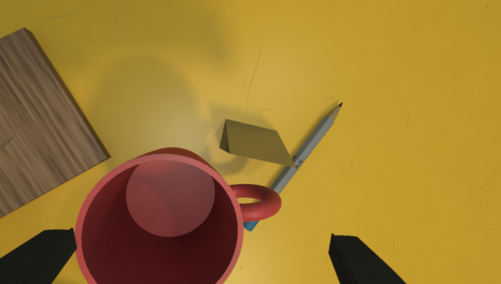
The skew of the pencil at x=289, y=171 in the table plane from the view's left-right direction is 51°.
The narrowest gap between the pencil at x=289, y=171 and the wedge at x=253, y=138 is 1.2 cm.
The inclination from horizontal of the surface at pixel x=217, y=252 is 89°.
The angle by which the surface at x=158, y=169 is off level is 0°.
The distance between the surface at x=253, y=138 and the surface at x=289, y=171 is 4.7 cm.
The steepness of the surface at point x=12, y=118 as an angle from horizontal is 0°.
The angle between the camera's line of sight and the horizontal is 78°.
